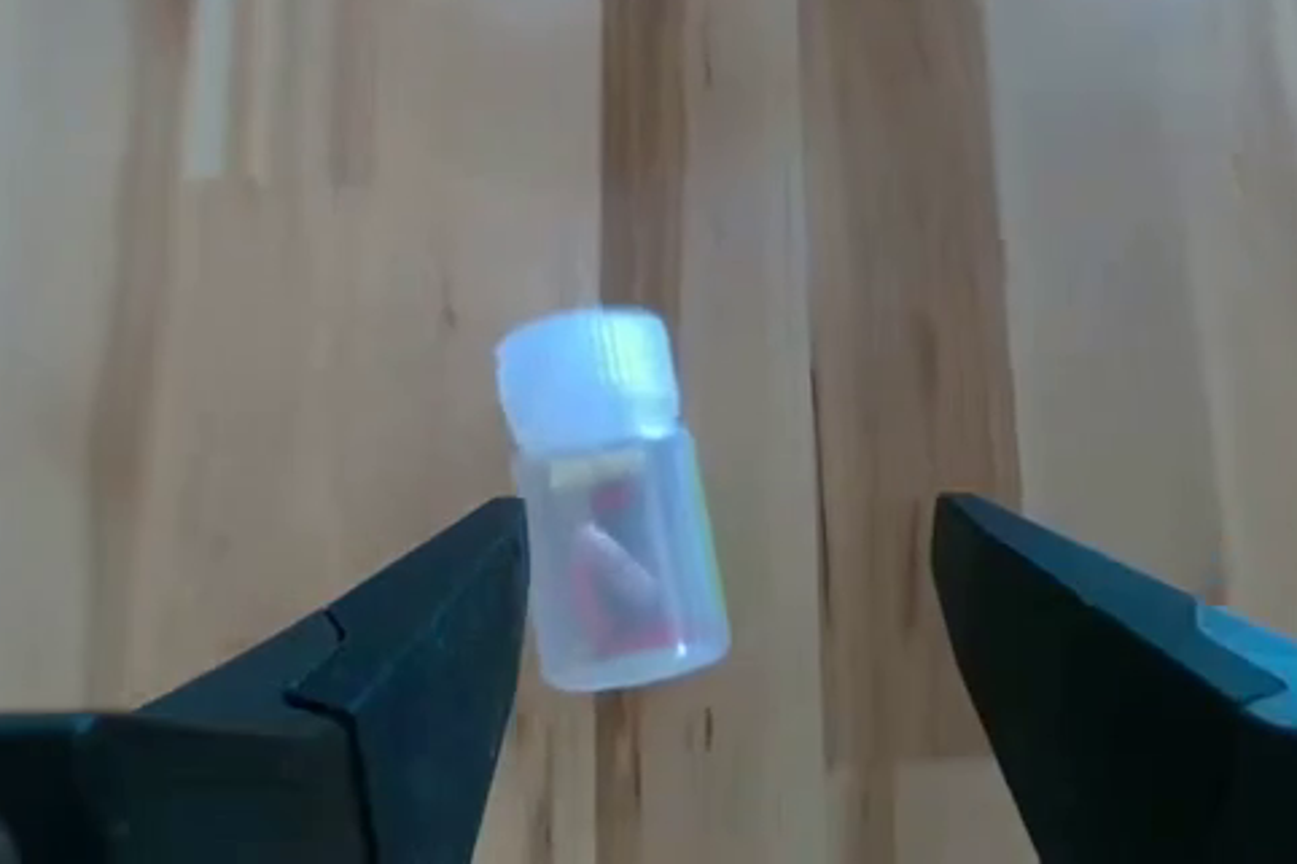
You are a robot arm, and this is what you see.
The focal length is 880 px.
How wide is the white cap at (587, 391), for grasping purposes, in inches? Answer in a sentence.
The span of the white cap at (587, 391) from edge to edge is 1.2 inches.

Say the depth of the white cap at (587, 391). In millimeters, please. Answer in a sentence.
From the viewpoint of this photo, the white cap at (587, 391) is 147 millimeters away.

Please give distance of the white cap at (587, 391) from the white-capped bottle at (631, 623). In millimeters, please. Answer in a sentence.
The distance of the white cap at (587, 391) from the white-capped bottle at (631, 623) is about 40 millimeters.

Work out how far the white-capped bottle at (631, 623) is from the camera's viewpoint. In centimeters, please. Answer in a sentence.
In camera coordinates, the white-capped bottle at (631, 623) has a depth of 14.7 centimeters.

